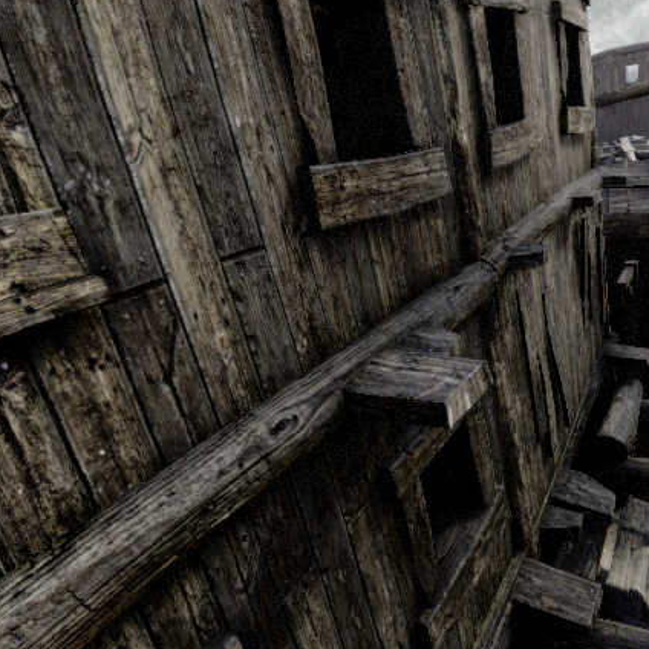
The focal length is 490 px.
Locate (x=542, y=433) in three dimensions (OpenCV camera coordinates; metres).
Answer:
(2.18, 1.08, 4.70)

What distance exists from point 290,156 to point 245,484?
1388mm

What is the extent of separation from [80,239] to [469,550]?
318 cm

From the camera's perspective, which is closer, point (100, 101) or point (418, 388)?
point (100, 101)

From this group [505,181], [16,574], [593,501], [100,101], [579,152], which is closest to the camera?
[16,574]

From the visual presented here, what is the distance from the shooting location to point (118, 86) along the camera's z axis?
165 cm

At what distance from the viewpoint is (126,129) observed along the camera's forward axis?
167 cm

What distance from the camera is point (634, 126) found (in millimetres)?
26977

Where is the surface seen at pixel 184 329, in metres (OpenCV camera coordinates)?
(-0.49, 0.01, 1.83)

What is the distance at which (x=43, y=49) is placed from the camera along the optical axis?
1.49 meters

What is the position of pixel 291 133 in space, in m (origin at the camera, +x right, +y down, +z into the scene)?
(-0.14, -0.87, 2.21)

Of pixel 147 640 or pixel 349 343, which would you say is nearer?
pixel 147 640

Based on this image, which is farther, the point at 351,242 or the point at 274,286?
the point at 351,242

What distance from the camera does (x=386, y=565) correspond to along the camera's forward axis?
2.83 meters

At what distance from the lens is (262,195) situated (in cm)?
209

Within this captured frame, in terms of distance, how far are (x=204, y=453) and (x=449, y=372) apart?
3.53 ft

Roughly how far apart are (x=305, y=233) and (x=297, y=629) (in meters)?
1.79

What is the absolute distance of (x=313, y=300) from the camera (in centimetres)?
233

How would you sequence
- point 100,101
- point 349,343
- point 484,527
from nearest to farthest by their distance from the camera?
point 100,101 < point 349,343 < point 484,527

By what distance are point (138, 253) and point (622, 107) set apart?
1334 inches

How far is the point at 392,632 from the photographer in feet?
9.42

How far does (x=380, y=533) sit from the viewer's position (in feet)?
9.13

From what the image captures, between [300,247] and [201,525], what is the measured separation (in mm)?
1194
